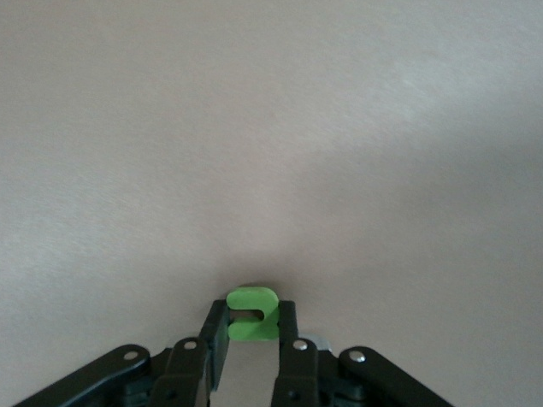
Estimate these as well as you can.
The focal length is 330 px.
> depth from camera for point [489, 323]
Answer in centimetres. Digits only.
16.0
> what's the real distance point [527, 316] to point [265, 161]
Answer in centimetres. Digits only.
14.9
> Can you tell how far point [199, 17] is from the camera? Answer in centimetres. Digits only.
15.9
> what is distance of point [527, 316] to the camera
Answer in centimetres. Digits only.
16.0
